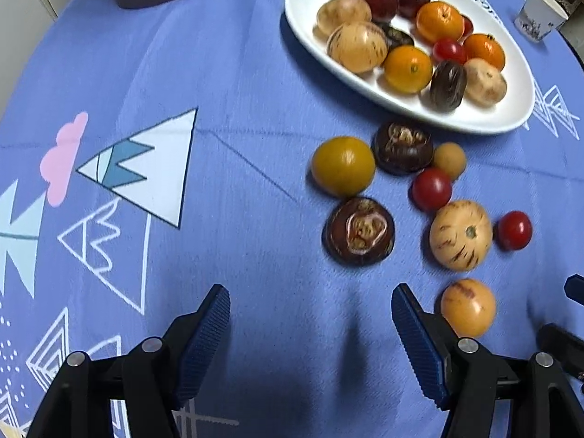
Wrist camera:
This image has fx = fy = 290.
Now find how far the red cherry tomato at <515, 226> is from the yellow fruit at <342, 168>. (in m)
~0.136 m
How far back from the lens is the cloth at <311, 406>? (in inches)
5.8 in or so.
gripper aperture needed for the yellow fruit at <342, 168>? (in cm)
The yellow fruit at <342, 168>: about 3.7 cm.
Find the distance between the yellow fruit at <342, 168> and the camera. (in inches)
Its depth is about 6.1 in.
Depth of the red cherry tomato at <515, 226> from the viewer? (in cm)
The depth is 16.9 cm.
